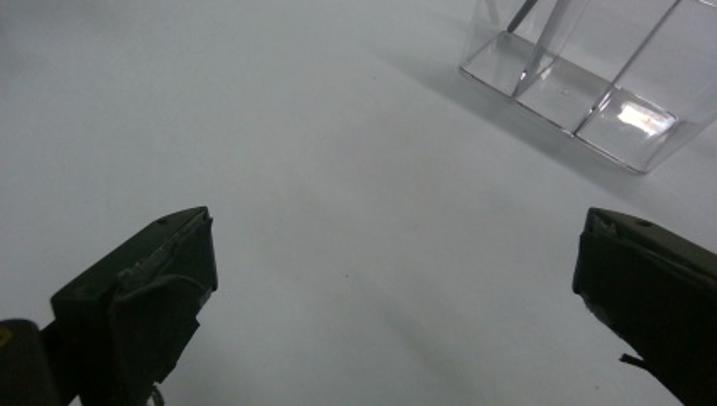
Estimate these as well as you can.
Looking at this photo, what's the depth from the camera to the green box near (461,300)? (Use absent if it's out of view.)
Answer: absent
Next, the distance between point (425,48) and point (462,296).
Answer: Approximately 6.9 inches.
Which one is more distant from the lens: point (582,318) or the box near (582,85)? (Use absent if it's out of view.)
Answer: The box near (582,85).
